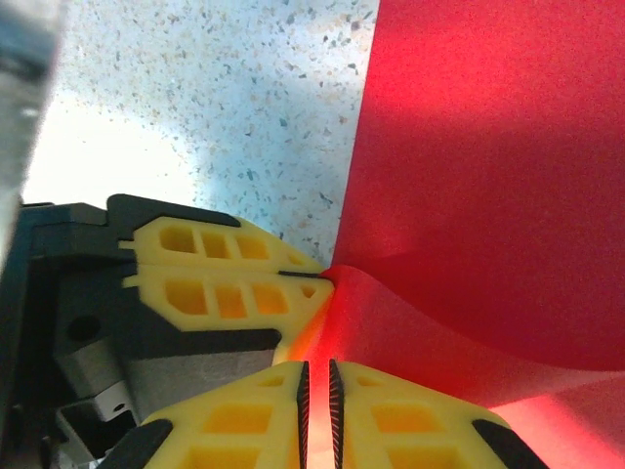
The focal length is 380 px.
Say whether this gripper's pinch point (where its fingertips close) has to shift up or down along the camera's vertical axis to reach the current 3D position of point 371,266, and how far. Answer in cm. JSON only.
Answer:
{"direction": "up", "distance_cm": 2.6}

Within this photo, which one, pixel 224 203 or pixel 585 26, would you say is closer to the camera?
pixel 585 26

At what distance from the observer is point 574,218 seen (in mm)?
85

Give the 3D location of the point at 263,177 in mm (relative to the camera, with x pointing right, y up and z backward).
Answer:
(-20, 24, -151)

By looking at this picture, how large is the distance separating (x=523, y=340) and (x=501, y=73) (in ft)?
0.214

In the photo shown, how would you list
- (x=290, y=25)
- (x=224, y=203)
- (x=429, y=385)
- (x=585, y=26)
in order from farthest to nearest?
(x=224, y=203) → (x=290, y=25) → (x=429, y=385) → (x=585, y=26)

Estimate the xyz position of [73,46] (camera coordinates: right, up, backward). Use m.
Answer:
(-0.167, 0.134, -0.263)

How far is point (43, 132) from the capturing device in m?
0.326

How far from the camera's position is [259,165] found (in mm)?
152

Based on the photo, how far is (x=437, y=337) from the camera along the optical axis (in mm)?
107

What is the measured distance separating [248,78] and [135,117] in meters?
0.099

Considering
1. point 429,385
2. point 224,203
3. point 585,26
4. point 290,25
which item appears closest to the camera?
point 585,26

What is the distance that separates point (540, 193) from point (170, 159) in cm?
16.8

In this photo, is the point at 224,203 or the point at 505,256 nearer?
the point at 505,256

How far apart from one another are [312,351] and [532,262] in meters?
0.075

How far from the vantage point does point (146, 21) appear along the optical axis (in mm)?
197

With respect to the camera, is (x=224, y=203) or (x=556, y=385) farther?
(x=224, y=203)

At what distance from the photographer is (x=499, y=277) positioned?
9.6cm

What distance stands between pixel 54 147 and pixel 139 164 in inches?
5.93

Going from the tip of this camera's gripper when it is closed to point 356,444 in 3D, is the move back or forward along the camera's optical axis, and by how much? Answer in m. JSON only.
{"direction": "back", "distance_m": 0.036}

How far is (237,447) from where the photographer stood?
5.7 cm

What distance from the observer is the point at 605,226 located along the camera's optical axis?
0.082 meters

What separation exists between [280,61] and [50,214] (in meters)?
0.091

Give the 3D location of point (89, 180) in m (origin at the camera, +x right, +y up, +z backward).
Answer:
(-0.159, 0.041, -0.268)

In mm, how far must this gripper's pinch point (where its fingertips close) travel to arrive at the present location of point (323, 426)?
58

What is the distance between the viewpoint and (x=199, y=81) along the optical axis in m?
0.172

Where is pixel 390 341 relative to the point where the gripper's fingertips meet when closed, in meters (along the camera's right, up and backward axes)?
(0.022, 0.003, -0.024)
